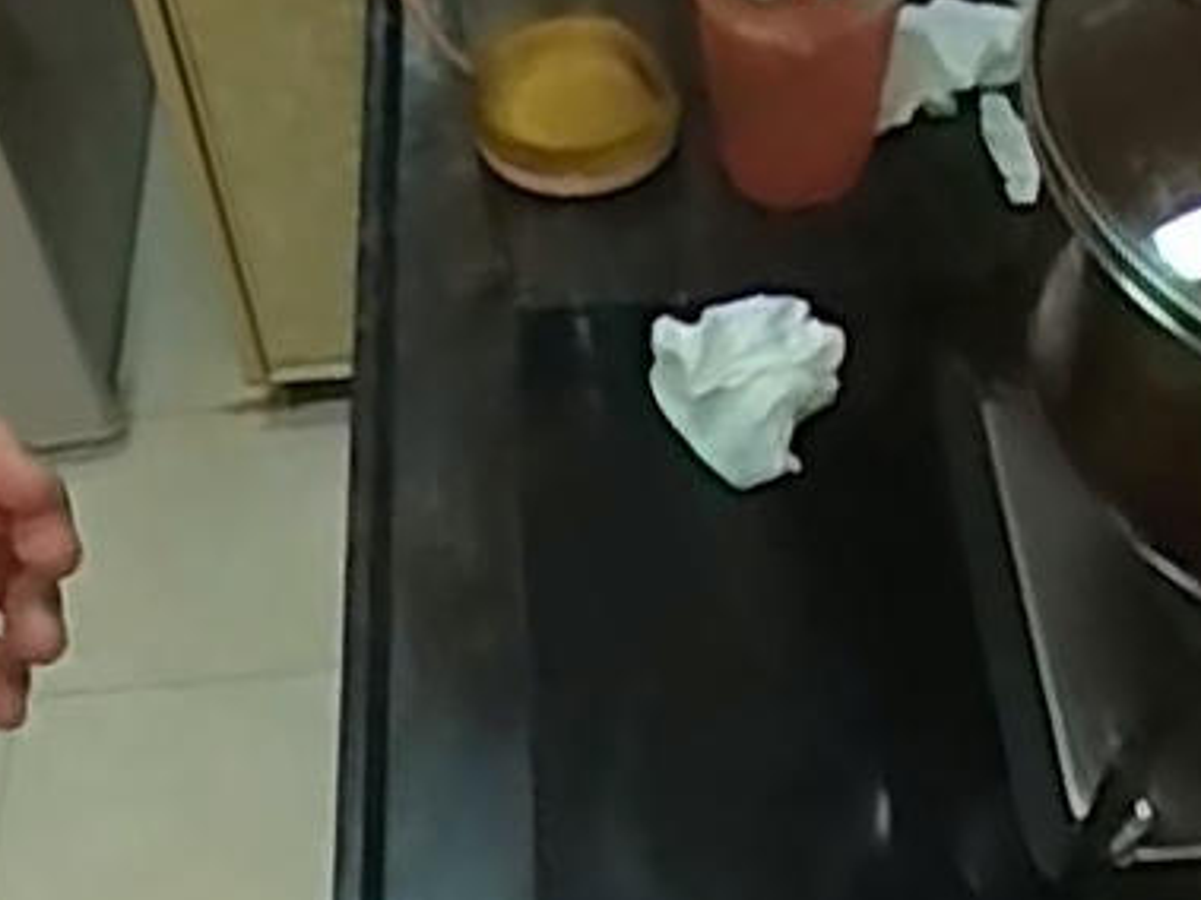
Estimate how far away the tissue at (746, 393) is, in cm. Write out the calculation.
Edge pixels: (750, 295), (749, 491)
Actual size ≈ 6.6 cm
Apparent size = √((750 − 749)² + (491 − 295)²) = 196 px
Focal length ≈ 1940 px
Distance = focal length × actual size / apparent size = 1940 × 6.6 / 196 = 65.3 cm
